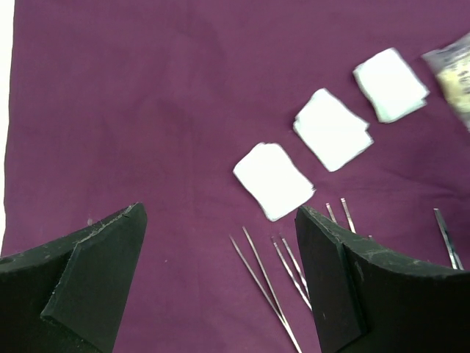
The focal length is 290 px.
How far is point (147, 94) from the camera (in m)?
0.306
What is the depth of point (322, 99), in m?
0.300
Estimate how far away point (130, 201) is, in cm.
29.1
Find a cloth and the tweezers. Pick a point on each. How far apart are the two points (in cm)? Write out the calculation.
Cloth: pixel (335, 134), depth ≈ 29.4 cm
Tweezers: pixel (276, 307), depth ≈ 28.0 cm
Gap in the image plane ≈ 18.1 cm
Depth gap = 29.4 − 28.0 = 1.4 cm
Distance = √(gap in the image plane² + depth gap²) = √(18.1² + 1.4²) = 18.2 cm
